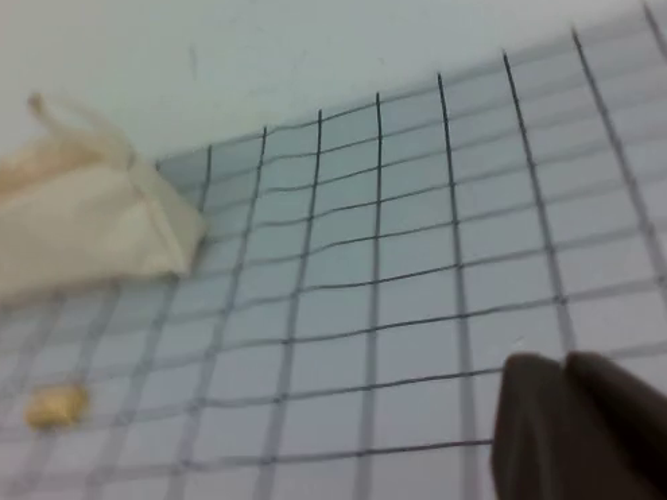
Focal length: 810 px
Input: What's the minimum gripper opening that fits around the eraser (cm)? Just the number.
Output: 4.1
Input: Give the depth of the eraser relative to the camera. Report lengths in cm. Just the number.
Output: 50.0
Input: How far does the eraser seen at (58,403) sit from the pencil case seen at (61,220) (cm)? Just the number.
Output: 11.8
